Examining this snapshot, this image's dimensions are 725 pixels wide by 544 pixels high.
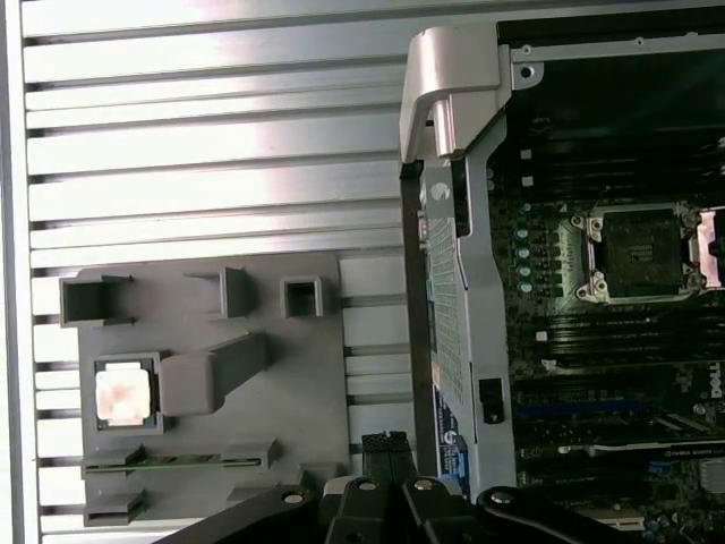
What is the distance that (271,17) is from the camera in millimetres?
378

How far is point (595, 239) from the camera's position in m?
0.34

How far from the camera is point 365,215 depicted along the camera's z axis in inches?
14.59

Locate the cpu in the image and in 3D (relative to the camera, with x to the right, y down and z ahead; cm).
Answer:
(124, 394), at (-18.6, 9.3, 35.1)

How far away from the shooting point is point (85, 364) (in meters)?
0.37

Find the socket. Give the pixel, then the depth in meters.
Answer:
(639, 256), 0.340 meters

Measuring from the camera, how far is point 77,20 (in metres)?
0.38

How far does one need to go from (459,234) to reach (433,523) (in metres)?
0.14

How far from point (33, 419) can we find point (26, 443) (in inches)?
0.81

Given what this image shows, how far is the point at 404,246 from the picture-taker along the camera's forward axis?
1.150 ft

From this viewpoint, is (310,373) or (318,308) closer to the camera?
(318,308)

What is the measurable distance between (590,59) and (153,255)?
0.34 metres

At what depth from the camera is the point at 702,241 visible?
0.33 meters

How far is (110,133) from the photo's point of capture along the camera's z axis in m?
0.38

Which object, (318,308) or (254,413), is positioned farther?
(254,413)

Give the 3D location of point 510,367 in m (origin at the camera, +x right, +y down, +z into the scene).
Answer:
(0.115, 0.070, 0.343)

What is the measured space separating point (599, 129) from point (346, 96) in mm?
199

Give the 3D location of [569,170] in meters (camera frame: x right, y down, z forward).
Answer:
(0.160, -0.081, 0.343)

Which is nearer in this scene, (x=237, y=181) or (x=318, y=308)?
(x=318, y=308)
